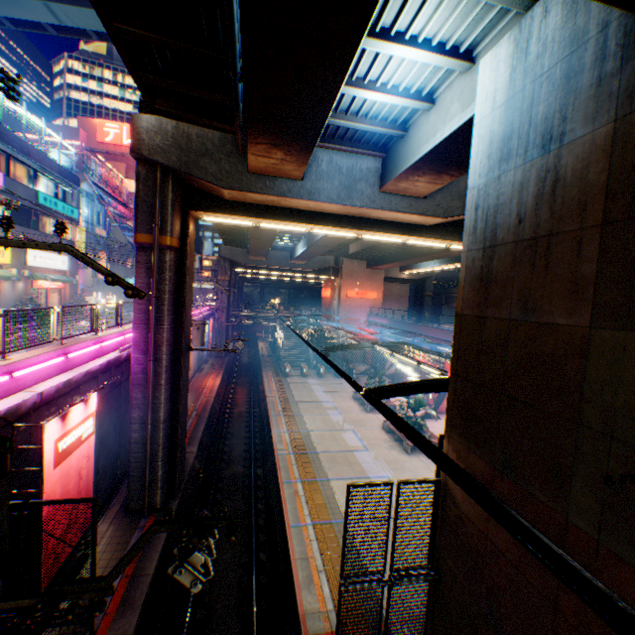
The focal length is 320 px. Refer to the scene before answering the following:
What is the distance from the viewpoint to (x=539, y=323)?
221 inches

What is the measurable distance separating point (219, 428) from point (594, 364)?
24.0 m

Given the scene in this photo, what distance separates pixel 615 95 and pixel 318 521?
49.3 feet

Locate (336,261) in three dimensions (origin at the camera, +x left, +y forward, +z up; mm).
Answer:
(-2809, 46094, 8138)

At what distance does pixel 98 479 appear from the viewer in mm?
12312

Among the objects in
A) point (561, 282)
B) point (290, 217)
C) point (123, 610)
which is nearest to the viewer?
point (561, 282)

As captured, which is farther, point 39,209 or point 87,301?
point 87,301

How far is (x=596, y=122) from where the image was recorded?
4.84 m

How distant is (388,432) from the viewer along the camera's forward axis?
889 inches

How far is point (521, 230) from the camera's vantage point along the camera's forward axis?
6.09m

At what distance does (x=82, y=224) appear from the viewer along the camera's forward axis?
33.8 meters

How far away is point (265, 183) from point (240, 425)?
62.8ft

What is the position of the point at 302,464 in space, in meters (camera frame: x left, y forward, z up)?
(0.84, 17.42, -8.08)

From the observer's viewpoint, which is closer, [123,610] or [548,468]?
[548,468]

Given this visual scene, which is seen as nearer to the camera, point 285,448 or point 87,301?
point 285,448

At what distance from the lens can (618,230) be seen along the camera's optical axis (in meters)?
4.46

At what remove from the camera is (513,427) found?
237 inches

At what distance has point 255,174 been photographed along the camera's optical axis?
12.3 meters

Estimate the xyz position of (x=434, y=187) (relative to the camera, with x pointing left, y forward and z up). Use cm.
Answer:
(-462, 1259, 518)

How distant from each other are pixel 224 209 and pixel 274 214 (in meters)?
2.10

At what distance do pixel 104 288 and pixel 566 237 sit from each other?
48192mm

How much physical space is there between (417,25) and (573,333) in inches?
293

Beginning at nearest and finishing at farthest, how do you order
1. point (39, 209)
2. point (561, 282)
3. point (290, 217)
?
1. point (561, 282)
2. point (290, 217)
3. point (39, 209)
